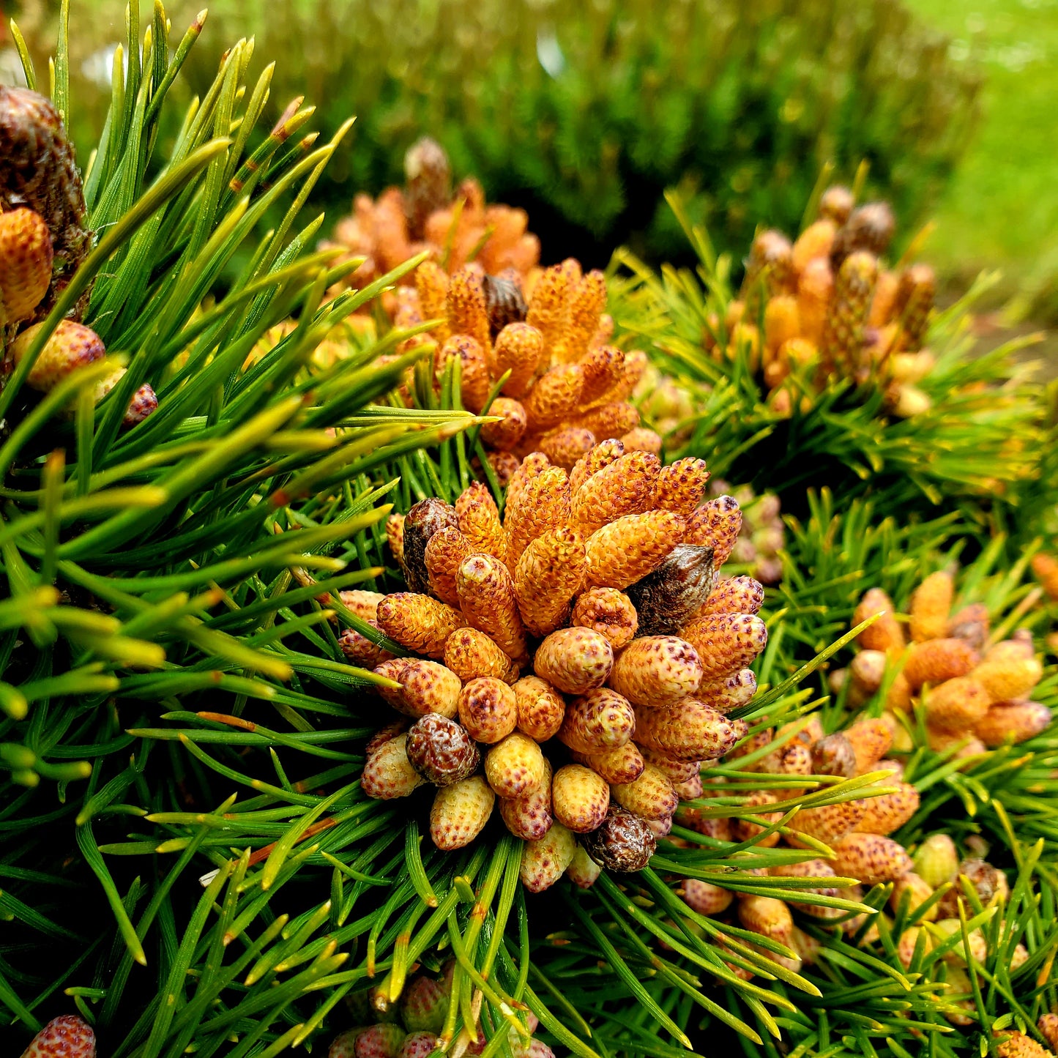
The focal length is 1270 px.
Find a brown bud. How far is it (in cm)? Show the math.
Location: (674, 591)
Opposite edges: (639, 634), (710, 547)
Size in the image = √((710 − 639)² + (634 − 547)²) = 112 px
True size ≈ 1.0 cm
Distance = focal length × true size / size in the image = 1270 × 1.0 / 112 = 11.3 cm
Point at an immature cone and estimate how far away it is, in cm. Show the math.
Location: (848, 311)
Opposite edges: (832, 370), (862, 251)
Size in the image = √((862 − 832)² + (370 − 251)²) = 123 px
True size ≈ 1.7 cm
Distance = focal length × true size / size in the image = 1270 × 1.7 / 123 = 17.6 cm
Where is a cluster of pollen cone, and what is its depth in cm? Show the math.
Location: (565, 657)
Opposite edges: (457, 848), (657, 460)
Size in the image = √((657 − 457)² + (848 − 460)²) = 437 px
True size ≈ 3.9 cm
Distance = focal length × true size / size in the image = 1270 × 3.9 / 437 = 11.3 cm
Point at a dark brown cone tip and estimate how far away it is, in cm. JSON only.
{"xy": [420, 537], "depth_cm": 11.8}
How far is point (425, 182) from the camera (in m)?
0.202
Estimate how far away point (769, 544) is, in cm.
16.6
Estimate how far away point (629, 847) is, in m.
0.110
